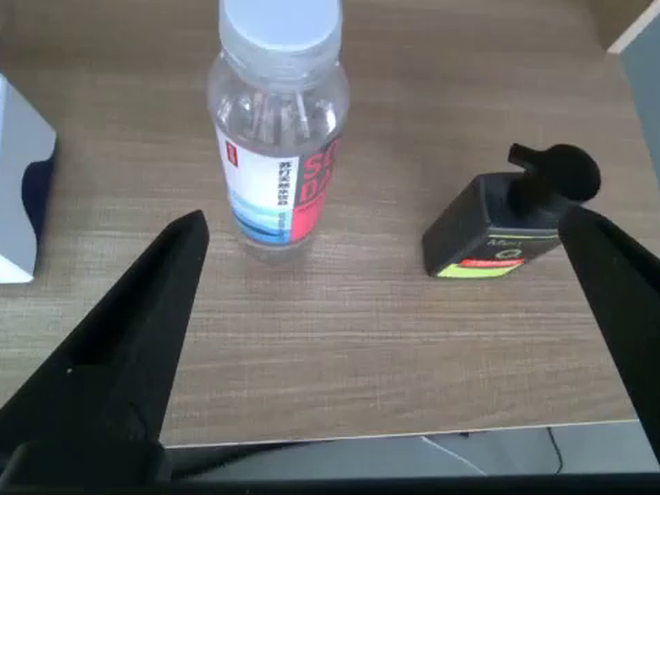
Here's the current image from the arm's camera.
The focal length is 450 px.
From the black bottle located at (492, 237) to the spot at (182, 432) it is 223 mm.
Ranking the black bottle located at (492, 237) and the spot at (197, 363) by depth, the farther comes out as the spot at (197, 363).
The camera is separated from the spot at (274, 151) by 188 mm.
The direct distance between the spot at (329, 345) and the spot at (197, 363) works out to 88 mm.
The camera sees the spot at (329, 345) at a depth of 311 mm.
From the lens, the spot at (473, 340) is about 323 mm away.
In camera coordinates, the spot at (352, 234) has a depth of 341 mm.
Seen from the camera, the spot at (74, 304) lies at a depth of 303 mm.
